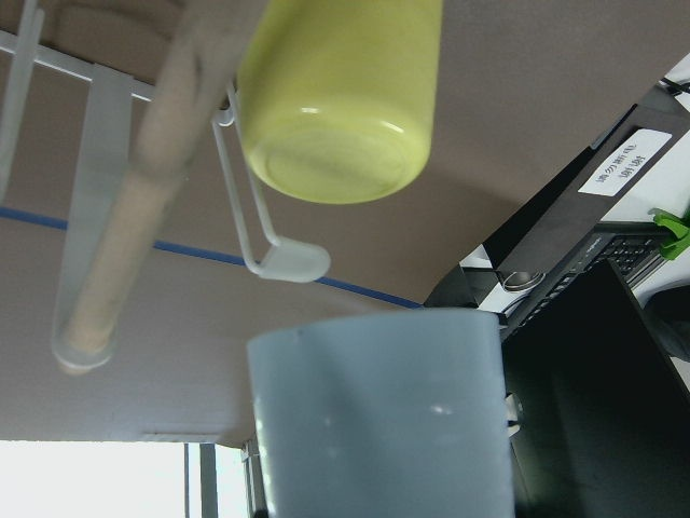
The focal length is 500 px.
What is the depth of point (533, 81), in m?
0.334
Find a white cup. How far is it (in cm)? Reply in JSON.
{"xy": [380, 409], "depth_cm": 10.7}
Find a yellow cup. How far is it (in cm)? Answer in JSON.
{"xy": [336, 78], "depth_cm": 12.8}
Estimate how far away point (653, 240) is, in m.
0.694
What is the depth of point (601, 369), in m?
0.459
